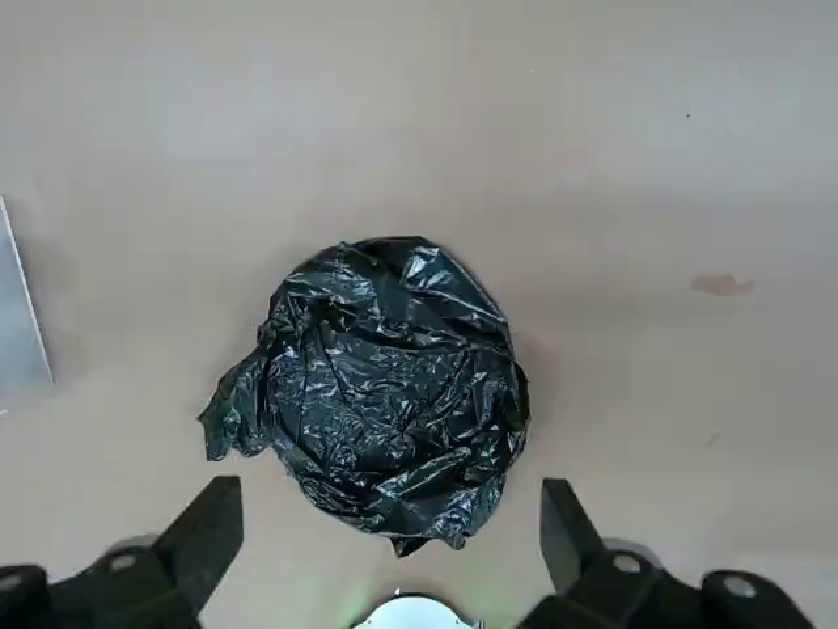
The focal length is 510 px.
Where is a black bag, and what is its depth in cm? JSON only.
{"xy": [382, 383], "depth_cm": 62.0}
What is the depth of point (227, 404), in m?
0.621
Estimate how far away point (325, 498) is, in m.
0.646
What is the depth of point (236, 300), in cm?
59.6
